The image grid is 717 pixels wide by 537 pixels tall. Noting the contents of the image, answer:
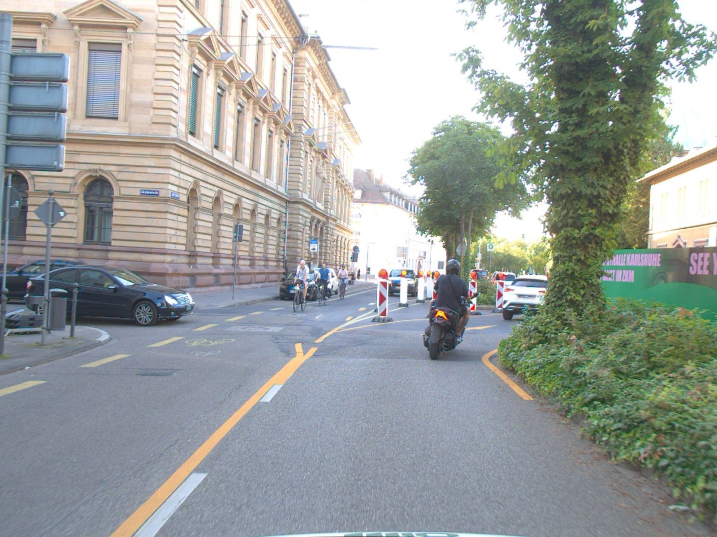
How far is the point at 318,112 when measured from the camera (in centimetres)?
5733

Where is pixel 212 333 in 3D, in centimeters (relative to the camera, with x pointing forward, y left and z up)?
(1650, 332, -140)

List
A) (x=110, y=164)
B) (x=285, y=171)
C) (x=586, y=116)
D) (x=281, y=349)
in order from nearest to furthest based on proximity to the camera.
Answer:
(x=586, y=116)
(x=281, y=349)
(x=110, y=164)
(x=285, y=171)

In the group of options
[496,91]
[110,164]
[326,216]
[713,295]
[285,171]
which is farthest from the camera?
[326,216]

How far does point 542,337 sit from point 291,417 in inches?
192

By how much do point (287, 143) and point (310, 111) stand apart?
15.5 ft

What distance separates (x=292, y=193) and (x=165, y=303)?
3179 cm

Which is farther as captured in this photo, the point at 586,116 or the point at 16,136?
the point at 16,136

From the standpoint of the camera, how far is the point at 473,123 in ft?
124

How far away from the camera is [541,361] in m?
9.54

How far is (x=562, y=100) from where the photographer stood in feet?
36.7

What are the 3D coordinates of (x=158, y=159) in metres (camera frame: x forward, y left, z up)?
(27.35, 7.56, 3.93)

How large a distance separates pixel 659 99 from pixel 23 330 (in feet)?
40.4

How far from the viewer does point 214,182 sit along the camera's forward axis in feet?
107

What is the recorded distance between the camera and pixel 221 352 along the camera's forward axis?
515 inches

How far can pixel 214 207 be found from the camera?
112 ft

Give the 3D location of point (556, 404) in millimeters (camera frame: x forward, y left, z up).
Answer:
(8479, -2323, -1524)

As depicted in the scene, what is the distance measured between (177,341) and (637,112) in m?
9.68

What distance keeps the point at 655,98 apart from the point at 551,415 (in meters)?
5.36

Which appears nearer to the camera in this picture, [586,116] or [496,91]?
[496,91]

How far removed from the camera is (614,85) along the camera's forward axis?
10.4 m

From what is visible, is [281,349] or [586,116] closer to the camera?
[586,116]

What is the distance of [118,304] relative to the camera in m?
18.3
